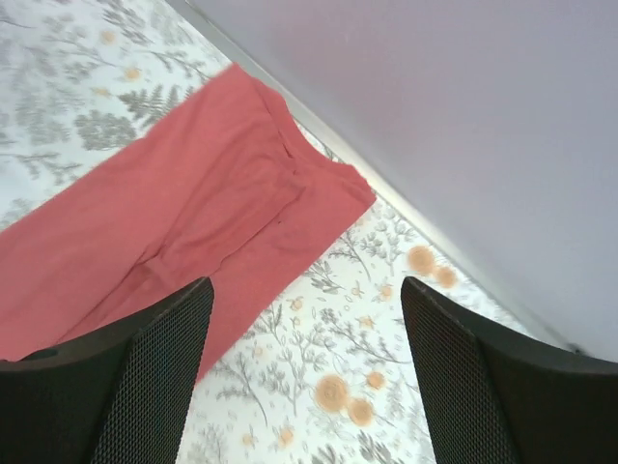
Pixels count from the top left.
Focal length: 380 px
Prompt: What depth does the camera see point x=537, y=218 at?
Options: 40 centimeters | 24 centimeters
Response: 40 centimeters

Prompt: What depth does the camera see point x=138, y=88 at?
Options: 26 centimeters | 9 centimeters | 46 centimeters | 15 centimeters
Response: 46 centimeters

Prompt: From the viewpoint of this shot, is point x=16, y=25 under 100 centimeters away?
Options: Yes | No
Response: Yes

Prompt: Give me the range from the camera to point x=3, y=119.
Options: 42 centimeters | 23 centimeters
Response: 42 centimeters

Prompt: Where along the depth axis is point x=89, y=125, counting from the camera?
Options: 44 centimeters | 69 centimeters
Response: 44 centimeters

